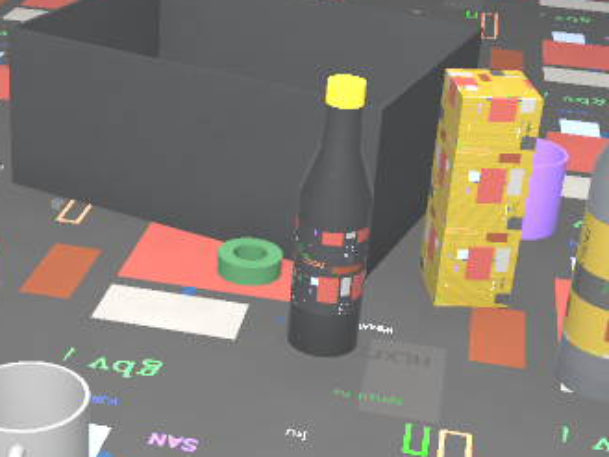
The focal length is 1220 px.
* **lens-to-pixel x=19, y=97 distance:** 123.2cm
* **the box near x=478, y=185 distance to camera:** 106.1cm
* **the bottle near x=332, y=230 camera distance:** 96.7cm
